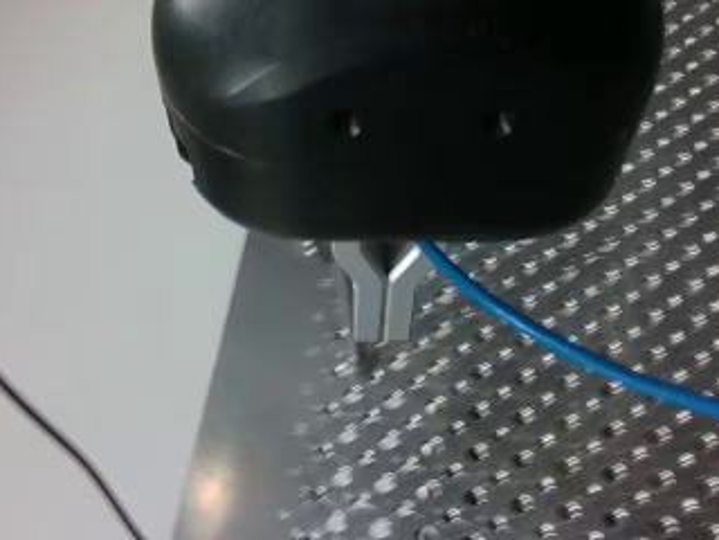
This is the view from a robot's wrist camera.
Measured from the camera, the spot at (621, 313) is 13.6 in away.
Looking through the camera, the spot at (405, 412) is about 12.8 in away.
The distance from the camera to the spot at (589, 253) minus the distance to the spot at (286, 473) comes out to 1.9 in.
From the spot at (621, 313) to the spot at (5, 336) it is 12.6 in.
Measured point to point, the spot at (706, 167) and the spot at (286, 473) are 11.0 in apart.
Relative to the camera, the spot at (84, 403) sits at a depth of 13.3 in.
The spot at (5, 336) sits 14.2 in from the camera.
